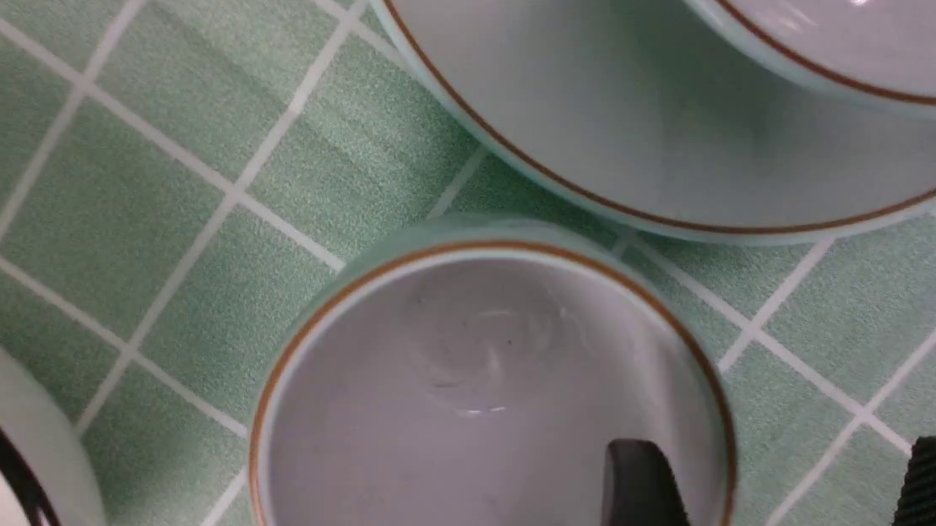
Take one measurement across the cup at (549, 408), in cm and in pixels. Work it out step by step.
Real size ≈ 6.7 cm
Opposite edges: (258, 408), (727, 408)
Size in the image = 727 - 258 = 469 px
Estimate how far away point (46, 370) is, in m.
0.185
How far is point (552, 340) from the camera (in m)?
0.185
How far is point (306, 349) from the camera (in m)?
0.107
